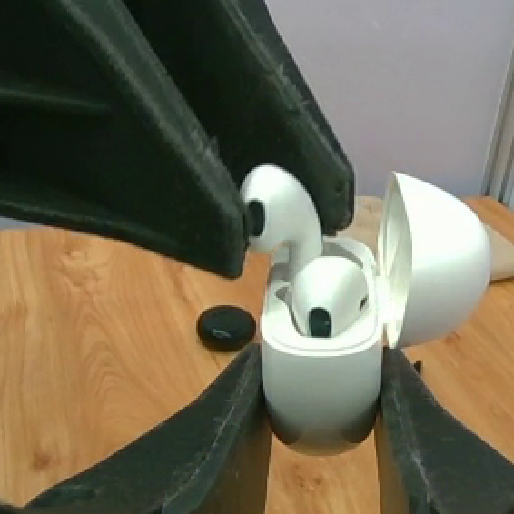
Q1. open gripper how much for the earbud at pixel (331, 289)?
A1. Somewhere near 1.3 centimeters.

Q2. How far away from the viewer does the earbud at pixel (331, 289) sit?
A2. Close to 12.1 centimeters.

